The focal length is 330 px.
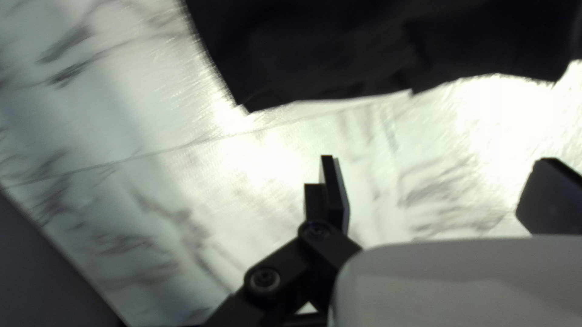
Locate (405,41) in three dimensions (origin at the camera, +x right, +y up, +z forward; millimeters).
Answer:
(82, 95, 237)

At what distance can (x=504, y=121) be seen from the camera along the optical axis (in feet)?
1.003

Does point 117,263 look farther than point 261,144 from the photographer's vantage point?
Yes

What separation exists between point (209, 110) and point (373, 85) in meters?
0.157

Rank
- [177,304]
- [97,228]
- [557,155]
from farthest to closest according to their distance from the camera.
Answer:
1. [177,304]
2. [97,228]
3. [557,155]

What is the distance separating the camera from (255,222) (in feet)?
1.312

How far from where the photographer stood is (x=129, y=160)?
1.188ft

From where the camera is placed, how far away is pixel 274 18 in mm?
224

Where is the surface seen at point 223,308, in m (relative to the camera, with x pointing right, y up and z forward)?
(-0.018, -0.037, 0.087)

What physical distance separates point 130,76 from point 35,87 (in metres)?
0.101

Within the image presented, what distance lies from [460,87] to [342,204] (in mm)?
241

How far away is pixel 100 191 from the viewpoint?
39.0cm

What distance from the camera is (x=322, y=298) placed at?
0.105 meters

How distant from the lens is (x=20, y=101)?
33.0 cm

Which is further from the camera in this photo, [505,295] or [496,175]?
[496,175]

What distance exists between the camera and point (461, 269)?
0.070 metres

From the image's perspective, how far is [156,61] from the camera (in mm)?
297

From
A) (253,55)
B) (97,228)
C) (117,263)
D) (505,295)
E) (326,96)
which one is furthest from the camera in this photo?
(117,263)

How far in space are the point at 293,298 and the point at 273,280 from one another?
0.013 meters

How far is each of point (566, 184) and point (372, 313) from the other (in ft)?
0.350

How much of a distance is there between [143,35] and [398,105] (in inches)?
9.31

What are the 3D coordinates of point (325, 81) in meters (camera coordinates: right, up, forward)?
(0.028, 0.075, 0.274)

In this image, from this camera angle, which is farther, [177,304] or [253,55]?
[177,304]
